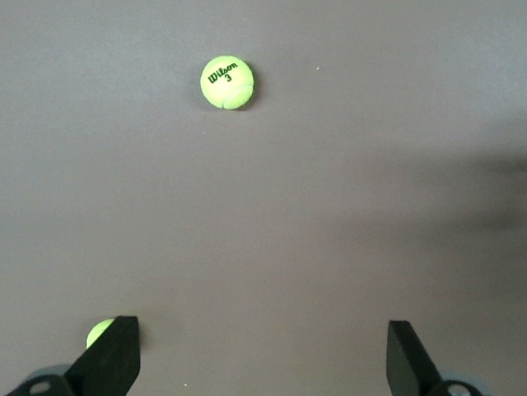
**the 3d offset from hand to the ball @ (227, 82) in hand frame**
Left 6.9 cm, up 15.7 cm, forward 37.7 cm.

